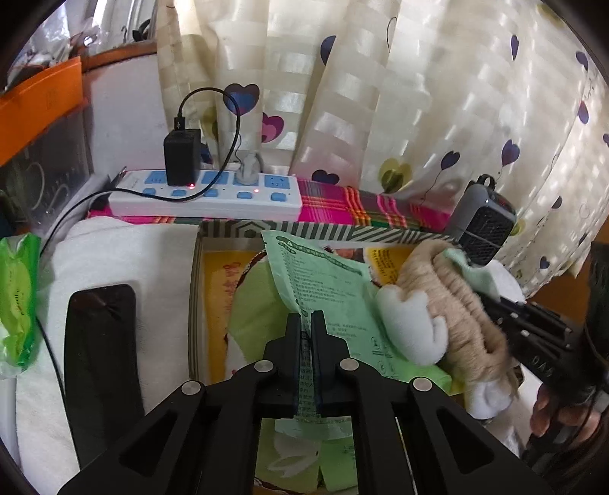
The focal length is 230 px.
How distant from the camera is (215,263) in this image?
0.198m

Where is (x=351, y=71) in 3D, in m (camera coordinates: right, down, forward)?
(0.055, -0.217, 0.203)

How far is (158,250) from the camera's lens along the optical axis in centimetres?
19.4

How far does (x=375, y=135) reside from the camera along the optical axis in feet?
1.023

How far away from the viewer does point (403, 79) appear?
23.8 cm

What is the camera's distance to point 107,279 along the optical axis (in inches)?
5.94

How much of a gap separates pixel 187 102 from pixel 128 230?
0.172 meters

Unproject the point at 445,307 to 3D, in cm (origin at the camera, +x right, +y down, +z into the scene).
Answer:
(10.9, 3.7, 15.4)

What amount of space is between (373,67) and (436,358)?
300mm

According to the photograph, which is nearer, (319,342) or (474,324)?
(319,342)

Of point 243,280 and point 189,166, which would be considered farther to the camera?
point 189,166

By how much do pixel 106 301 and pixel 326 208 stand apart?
0.967ft

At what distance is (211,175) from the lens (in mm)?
280

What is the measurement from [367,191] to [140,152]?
399 mm

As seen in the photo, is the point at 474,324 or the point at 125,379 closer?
the point at 125,379

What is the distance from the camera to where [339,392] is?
69mm

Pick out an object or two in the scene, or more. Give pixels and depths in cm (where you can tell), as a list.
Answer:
- striped-rim box (305,227): 21.7 cm
- white towel (114,251): 17.1 cm
- plush (449,301): 15.6 cm
- pale green printed plastic package (324,282): 16.4 cm
- black phone (99,343)
- black charger (182,156): 22.2 cm

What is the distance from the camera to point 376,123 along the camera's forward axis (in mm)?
295
